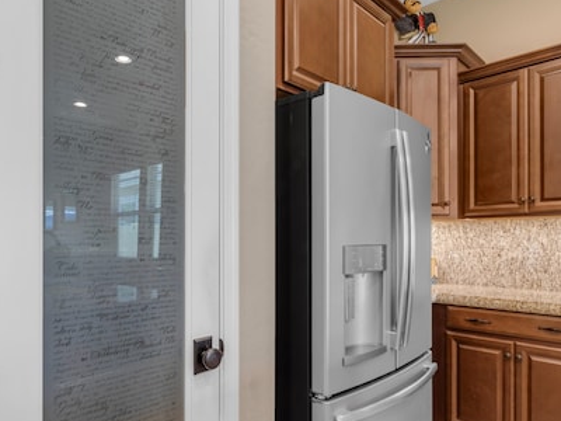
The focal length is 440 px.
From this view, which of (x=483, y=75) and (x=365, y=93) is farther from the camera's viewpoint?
(x=483, y=75)

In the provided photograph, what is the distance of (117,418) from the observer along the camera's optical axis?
995 mm

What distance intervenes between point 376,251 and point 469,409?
1.69 meters

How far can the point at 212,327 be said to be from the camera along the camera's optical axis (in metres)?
1.20

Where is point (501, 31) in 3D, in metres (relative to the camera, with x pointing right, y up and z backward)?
(1.67, 1.35, -3.57)

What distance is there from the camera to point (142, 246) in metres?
1.06

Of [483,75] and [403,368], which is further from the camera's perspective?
[483,75]

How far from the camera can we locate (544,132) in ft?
9.79

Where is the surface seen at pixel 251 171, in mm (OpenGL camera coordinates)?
(-93, 119, -1386)

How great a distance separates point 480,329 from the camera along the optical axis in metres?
2.78

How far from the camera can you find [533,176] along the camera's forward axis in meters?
3.02

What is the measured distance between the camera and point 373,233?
71.2 inches

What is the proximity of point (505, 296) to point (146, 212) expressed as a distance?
2603mm

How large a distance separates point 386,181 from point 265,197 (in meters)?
0.67

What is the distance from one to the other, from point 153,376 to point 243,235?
0.48m

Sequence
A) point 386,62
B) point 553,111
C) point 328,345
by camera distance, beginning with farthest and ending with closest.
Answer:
point 553,111 → point 386,62 → point 328,345

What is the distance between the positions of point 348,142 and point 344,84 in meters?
0.50

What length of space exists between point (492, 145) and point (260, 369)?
8.35ft

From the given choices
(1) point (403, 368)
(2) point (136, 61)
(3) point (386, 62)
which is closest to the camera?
(2) point (136, 61)

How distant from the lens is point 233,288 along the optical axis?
1.26m

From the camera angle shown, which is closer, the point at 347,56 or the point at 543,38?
the point at 347,56

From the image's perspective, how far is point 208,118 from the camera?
4.06 ft

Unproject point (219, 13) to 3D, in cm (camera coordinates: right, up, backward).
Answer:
(-18, 56, -128)
